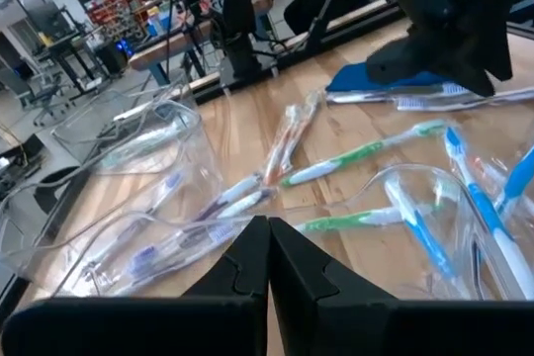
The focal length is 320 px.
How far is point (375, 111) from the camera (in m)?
0.431
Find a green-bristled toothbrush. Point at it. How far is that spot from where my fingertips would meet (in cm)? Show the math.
Where the fingertips would meet: at (272, 236), depth ≈ 11.0 cm
Green-bristled toothbrush: at (430, 128), depth ≈ 35.1 cm
Forward = object depth - fingertip depth = 35.1 - 11.0 = 24.1 cm
Right of the fingertips ≈ 19.8 cm
Down from the fingertips ≈ -7.7 cm
Straight-line distance = √(forward² + right² + down²) = √(24.1² + 19.8² + (-7.7)²) = 32.1 cm
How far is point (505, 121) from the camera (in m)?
0.324
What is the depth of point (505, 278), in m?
0.198
